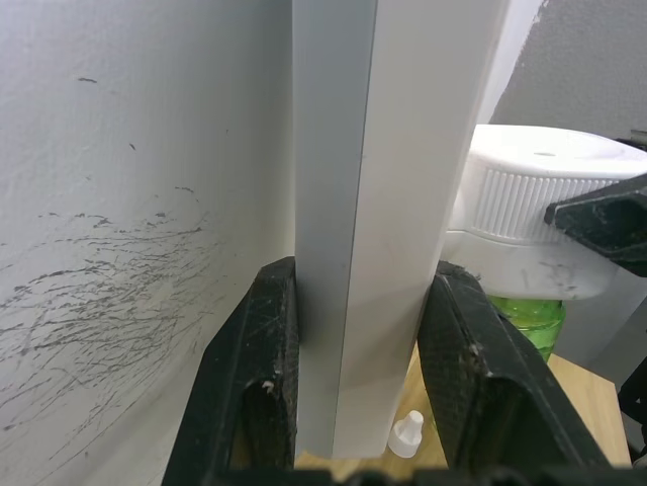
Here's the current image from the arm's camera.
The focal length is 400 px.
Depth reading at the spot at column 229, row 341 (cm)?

Around 6.7 centimeters.

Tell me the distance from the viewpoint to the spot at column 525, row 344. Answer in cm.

It's 6.4 centimeters away.

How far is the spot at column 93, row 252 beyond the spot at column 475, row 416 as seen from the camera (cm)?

Estimated 3.4 centimeters.

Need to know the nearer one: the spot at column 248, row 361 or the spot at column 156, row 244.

Looks like the spot at column 248, row 361.

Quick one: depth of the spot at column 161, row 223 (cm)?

About 11.5 centimeters from the camera.

